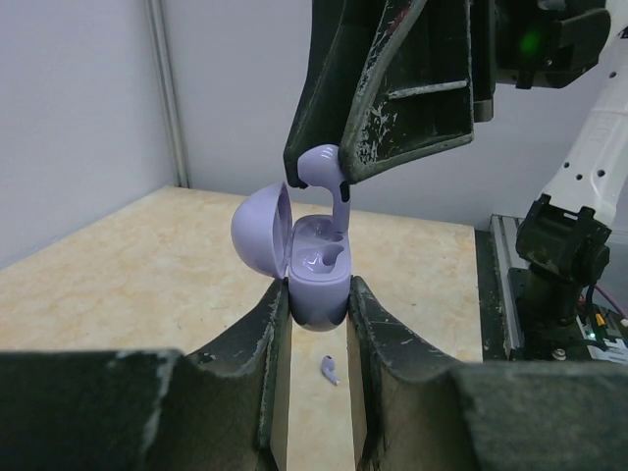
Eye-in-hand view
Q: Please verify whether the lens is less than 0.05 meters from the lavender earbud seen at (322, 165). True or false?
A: False
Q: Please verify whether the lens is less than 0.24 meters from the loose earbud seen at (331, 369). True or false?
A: False
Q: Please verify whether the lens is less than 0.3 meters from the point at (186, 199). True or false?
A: False
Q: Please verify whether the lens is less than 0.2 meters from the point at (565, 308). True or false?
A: False
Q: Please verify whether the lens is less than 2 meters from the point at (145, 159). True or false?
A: True
